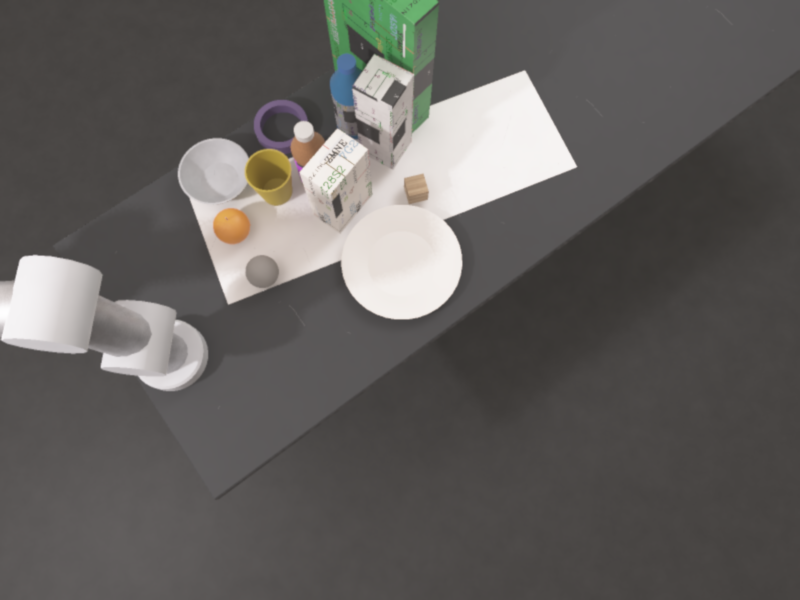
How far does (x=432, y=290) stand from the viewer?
3.635 feet

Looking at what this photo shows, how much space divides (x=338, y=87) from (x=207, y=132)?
1.000 metres

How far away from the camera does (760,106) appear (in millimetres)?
1946

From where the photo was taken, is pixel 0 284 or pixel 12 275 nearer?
pixel 0 284

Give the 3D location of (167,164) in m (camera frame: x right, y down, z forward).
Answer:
(-0.689, -0.401, 1.891)

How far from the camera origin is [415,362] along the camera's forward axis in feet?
5.713

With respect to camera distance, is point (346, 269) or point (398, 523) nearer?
point (346, 269)

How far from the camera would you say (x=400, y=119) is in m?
1.048

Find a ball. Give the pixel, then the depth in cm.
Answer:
[262,271], 106.8 cm

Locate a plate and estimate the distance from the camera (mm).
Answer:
[401, 262], 1127 mm

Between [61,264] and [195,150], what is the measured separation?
1.566ft

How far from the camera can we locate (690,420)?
1.703 meters

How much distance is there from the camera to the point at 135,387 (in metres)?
1.722

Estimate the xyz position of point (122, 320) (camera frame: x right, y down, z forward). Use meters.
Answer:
(-0.365, 0.027, 0.839)

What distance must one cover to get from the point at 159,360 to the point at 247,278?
8.85 inches

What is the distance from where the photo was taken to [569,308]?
1781 mm

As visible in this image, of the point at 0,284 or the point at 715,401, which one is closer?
the point at 0,284

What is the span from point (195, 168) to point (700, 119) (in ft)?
3.102

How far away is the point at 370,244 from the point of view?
3.717ft
